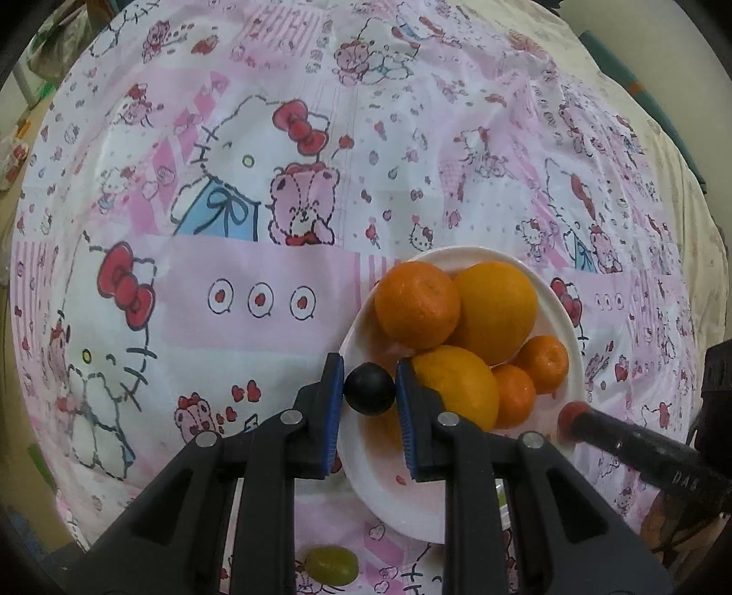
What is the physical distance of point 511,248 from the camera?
0.21 meters

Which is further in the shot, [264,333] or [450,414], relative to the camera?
[264,333]

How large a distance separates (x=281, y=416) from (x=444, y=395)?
0.07 m

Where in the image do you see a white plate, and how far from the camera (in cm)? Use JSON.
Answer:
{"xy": [467, 256], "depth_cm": 17.4}

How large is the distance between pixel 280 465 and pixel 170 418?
0.10 metres

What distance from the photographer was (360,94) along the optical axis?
0.20 metres

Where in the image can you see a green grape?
[332,565]

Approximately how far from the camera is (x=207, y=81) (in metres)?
0.16

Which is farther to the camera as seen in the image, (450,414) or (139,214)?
(139,214)

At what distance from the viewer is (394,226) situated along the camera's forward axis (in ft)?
0.59

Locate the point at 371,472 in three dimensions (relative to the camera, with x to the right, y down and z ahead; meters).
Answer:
(0.002, 0.094, 0.127)

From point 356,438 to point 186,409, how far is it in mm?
92

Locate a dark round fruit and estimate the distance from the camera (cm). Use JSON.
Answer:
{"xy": [368, 388], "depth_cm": 11.3}

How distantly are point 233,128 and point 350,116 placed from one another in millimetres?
89

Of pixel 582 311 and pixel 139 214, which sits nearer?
pixel 139 214

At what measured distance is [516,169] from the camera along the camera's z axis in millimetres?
232

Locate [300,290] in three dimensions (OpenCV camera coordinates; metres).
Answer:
(-0.036, -0.002, 0.151)

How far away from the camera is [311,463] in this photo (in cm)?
6.6

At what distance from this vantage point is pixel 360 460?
4.94 inches

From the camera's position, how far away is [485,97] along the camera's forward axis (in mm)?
248
